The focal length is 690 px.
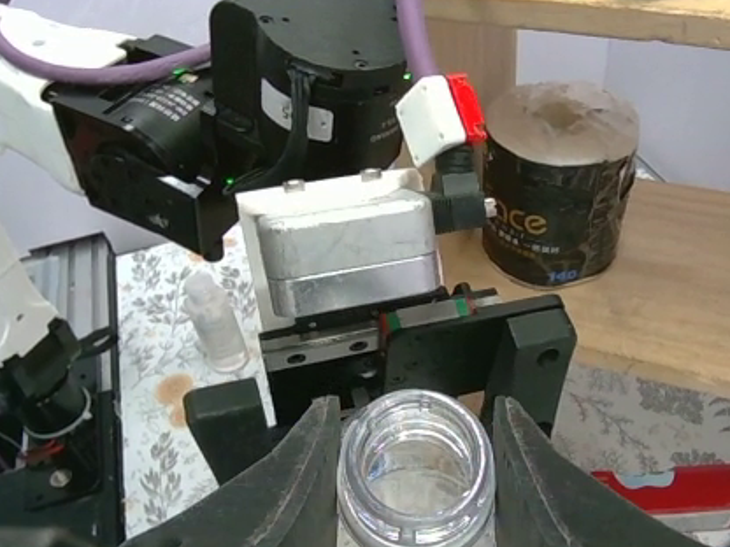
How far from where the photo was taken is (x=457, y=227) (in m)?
0.176

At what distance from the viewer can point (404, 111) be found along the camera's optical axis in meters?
0.187

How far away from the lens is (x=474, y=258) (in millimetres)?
499

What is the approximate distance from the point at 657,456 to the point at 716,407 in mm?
87

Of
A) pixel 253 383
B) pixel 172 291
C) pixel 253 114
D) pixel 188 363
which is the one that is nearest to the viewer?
pixel 253 383

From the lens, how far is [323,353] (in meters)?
0.216

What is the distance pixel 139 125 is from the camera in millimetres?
292

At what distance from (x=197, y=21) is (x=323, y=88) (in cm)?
65.8

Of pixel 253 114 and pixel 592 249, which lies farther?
pixel 592 249

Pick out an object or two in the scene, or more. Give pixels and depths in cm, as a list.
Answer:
- dark tin (560,186): 41.7 cm

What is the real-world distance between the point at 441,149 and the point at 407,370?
78 millimetres

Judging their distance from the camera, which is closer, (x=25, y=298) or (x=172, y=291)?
(x=25, y=298)

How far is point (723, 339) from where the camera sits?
1.355 feet

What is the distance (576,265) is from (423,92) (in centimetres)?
30.7

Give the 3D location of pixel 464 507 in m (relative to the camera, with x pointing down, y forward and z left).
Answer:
(0.044, 0.126, -0.019)

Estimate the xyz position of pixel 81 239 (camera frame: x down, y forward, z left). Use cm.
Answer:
(-4.3, 95.3, 37.3)

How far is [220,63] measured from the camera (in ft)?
0.847

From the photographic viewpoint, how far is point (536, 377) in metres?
0.219
